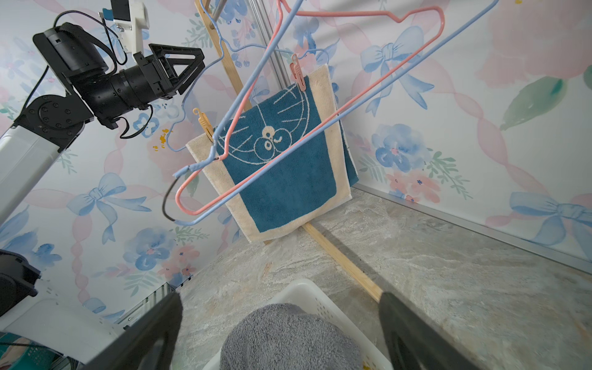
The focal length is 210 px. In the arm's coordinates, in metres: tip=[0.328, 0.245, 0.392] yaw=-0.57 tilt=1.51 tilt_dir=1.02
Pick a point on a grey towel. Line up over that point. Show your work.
Grey towel: pixel (282, 338)
Going straight down, the gripper lands: below the image
Gap right in the image ≈ -0.082 m
Gap up in the image ≈ 0.090 m
Image right, in the arm's axes = (cos(yaw), sin(yaw)) = (cos(-0.57), sin(-0.57)) = (0.842, -0.540)
Image up, in the arm's axes = (-sin(yaw), cos(yaw)) = (0.540, 0.842)
Move = gap right * image right + gap up * image up = -0.082 * (0.842, -0.540) + 0.090 * (0.540, 0.842) = (-0.020, 0.120) m
Target = tip + move = (0.328, 0.245) + (-0.020, 0.120) = (0.308, 0.365) m
Distance to move = sqrt((-0.020)^2 + 0.120^2) = 0.122 m
Lined up to begin with (within 0.02 m)? 0.122 >= 0.02, so no
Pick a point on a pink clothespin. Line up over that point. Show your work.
Pink clothespin: pixel (301, 79)
Going straight down, the gripper lands: below the image
Gap right in the image ≈ 0.051 m
Gap up in the image ≈ 0.417 m
Image right, in the arm's axes = (cos(yaw), sin(yaw)) = (cos(-0.57), sin(-0.57)) = (0.842, -0.540)
Image up, in the arm's axes = (-sin(yaw), cos(yaw)) = (0.540, 0.842)
Move = gap right * image right + gap up * image up = 0.051 * (0.842, -0.540) + 0.417 * (0.540, 0.842) = (0.268, 0.324) m
Target = tip + move = (0.328, 0.245) + (0.268, 0.324) = (0.596, 0.569) m
Distance to move = sqrt(0.268^2 + 0.324^2) = 0.420 m
Lined up to begin with (within 0.02 m)? 0.420 >= 0.02, so no
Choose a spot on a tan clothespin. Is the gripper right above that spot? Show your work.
Tan clothespin: pixel (204, 121)
Going straight down, the gripper lands: below the image
Gap right in the image ≈ -0.175 m
Gap up in the image ≈ 0.409 m
Image right, in the arm's axes = (cos(yaw), sin(yaw)) = (cos(-0.57), sin(-0.57)) = (0.842, -0.540)
Image up, in the arm's axes = (-sin(yaw), cos(yaw)) = (0.540, 0.842)
Move = gap right * image right + gap up * image up = -0.175 * (0.842, -0.540) + 0.409 * (0.540, 0.842) = (0.074, 0.439) m
Target = tip + move = (0.328, 0.245) + (0.074, 0.439) = (0.402, 0.684) m
Distance to move = sqrt(0.074^2 + 0.439^2) = 0.445 m
Lined up (within 0.02 m)? 0.445 >= 0.02, so no
